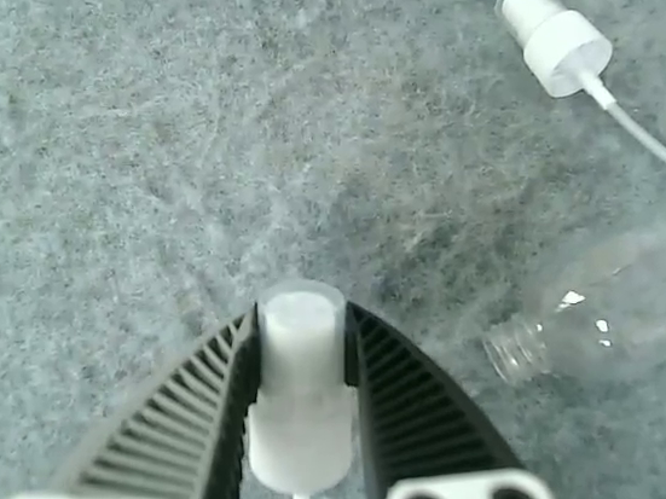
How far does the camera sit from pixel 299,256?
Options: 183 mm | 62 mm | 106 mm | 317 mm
183 mm
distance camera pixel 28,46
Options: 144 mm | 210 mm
210 mm
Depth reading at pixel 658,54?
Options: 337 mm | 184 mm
184 mm
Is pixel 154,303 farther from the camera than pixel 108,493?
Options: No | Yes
Yes
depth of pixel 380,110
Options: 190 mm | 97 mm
190 mm
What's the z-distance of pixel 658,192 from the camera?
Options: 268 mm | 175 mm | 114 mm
175 mm
